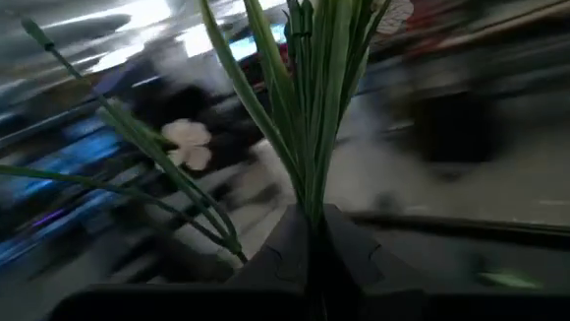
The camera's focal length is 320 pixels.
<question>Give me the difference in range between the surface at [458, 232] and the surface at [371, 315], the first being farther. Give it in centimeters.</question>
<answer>57.5</answer>
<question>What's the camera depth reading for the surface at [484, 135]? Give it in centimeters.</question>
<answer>230.2</answer>
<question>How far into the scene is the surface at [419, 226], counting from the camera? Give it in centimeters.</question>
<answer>69.6</answer>
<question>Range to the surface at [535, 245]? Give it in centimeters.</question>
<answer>52.8</answer>
